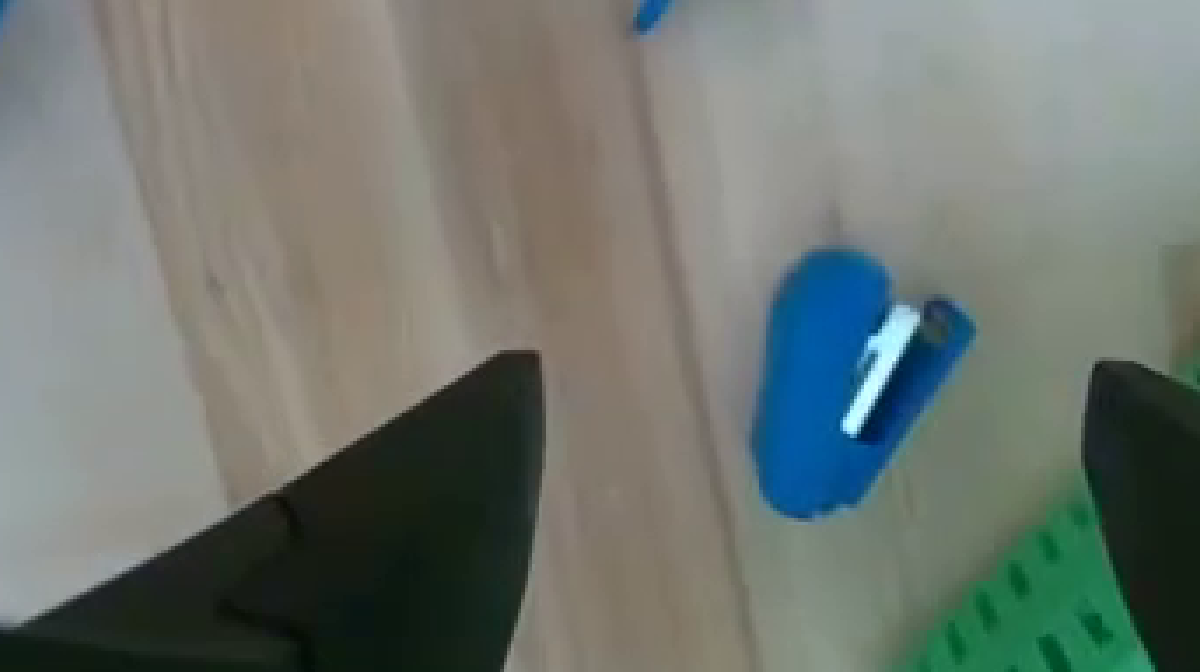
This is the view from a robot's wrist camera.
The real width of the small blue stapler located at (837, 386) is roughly 24 mm.
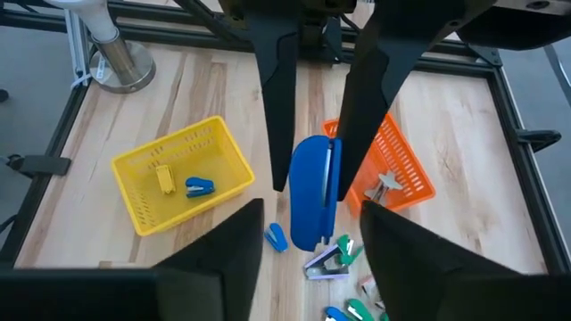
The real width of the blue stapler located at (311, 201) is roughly 16 mm.
